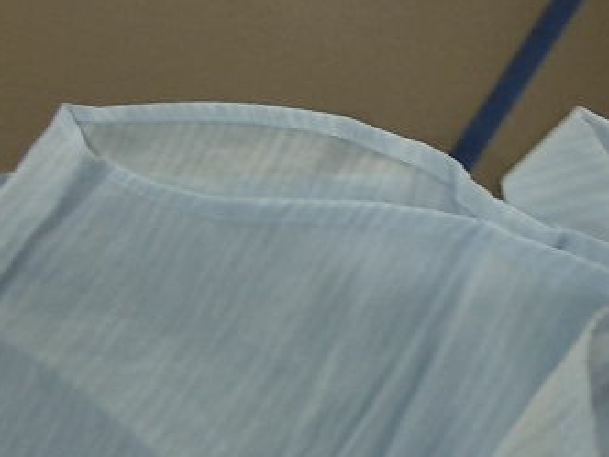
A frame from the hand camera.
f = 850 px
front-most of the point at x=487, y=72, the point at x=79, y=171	The point at x=487, y=72
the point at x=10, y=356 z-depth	34.8 cm
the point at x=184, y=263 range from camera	32.6 cm
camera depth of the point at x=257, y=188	31.7 cm
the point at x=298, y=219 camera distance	31.0 cm
